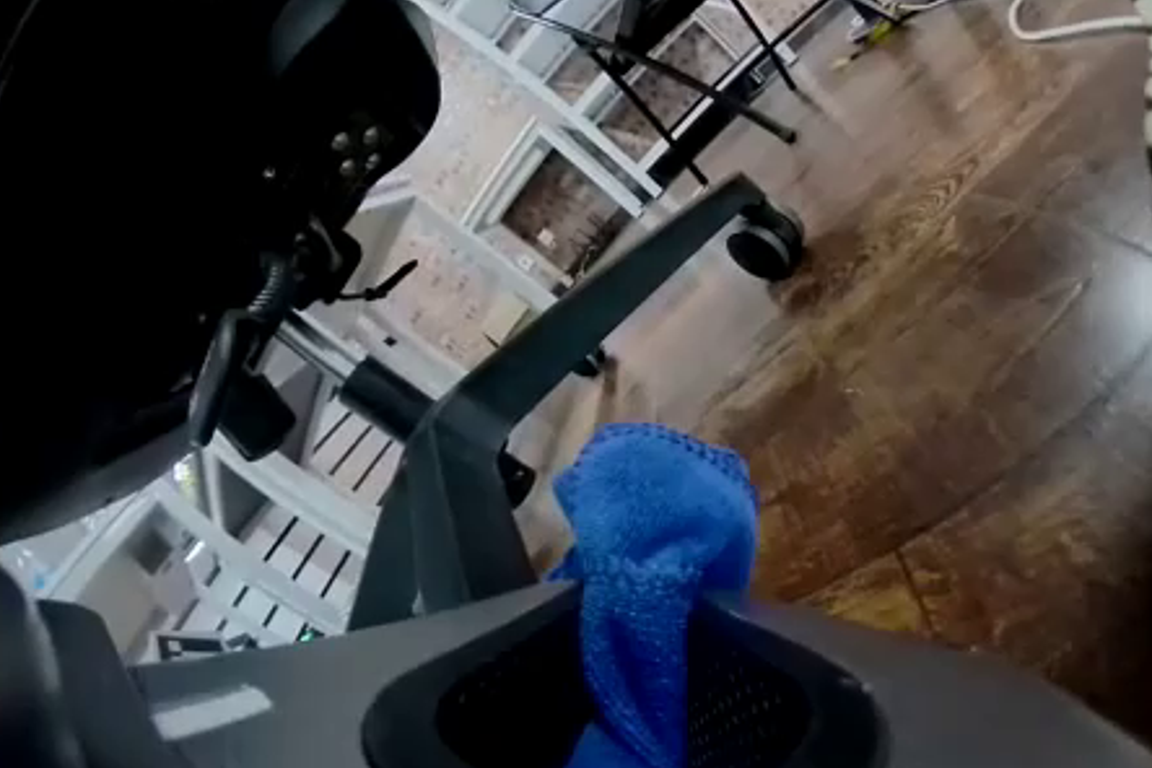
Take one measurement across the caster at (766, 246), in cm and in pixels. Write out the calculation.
Real span: about 6.7 cm
Edge pixels: (749, 274), (788, 212)
Span in the image = sqrt((788 - 749)^2 + (274 - 212)^2) = 73 px
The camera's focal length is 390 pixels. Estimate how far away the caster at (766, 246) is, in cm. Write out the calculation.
Distance = focal length * real span / span in the image = 390 * 6.7 / 73 = 35.8 cm
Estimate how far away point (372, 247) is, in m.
1.116
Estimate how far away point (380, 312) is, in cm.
135.0
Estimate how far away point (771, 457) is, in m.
0.217
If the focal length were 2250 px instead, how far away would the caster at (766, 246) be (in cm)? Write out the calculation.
Distance = focal length * real span / span in the image = 2250 * 6.7 / 73 = 206.5 cm
